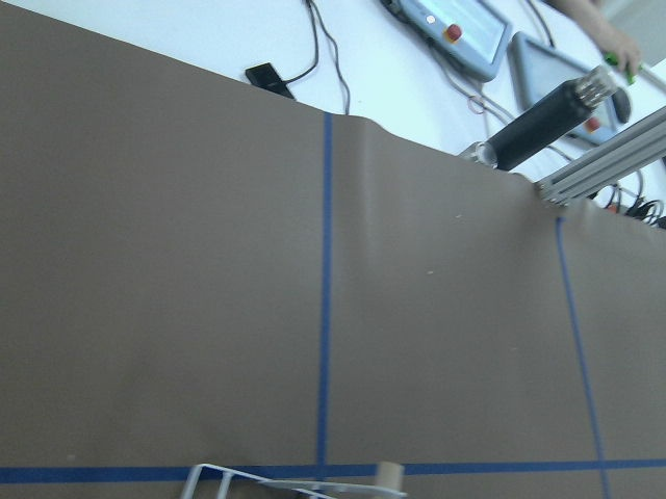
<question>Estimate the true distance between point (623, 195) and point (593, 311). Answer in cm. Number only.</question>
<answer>39.0</answer>
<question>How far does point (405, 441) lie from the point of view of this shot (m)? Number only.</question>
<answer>0.463</answer>
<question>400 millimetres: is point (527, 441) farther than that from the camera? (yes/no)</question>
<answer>yes</answer>
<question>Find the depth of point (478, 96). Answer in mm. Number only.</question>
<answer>839</answer>
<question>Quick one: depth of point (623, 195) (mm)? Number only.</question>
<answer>933</answer>
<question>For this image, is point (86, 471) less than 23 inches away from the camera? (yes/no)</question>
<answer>yes</answer>
